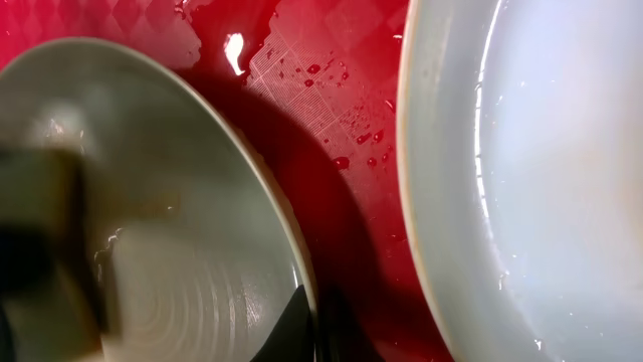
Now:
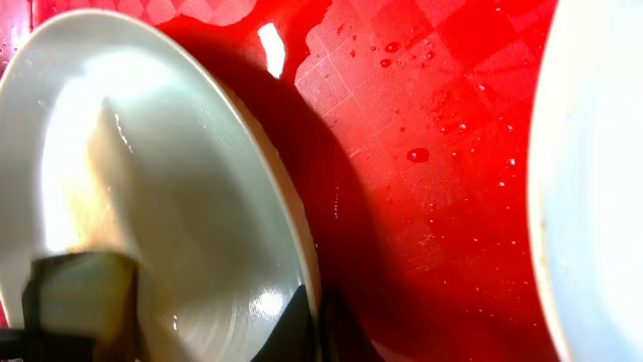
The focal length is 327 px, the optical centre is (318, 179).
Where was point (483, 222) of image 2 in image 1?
[396, 219]
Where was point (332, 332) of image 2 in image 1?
on the gripper
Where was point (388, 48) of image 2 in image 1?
[310, 70]
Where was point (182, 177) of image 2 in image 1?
[137, 190]
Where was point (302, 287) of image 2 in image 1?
on the gripper
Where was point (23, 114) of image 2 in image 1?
out of view
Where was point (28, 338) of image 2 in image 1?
out of view
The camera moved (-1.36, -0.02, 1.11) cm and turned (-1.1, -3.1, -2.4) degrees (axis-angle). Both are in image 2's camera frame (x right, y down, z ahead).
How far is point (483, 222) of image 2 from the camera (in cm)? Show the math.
Same point in image 1: (396, 219)
Lens distortion: small
With the camera's turn undone = (396, 219) rotated by (1.1, 3.1, 2.4) degrees = (413, 217)
Shift in x = 413 − 483 = -70 px
Pixels from centre = 413 − 318 = 95 px
Depth = (focal length × move right − pixels from centre × move ahead) ÷ shift = (327 × (-1.36) − 95 × 1.11) ÷ (-70) = (-444.72 − 105.45) ÷ (-70) = -550.17 ÷ (-70) = 7.9 cm
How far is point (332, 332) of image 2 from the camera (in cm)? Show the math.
Same point in image 1: it moves with the camera, so can't triangulate
Estimated depth ≈ 6.6 cm
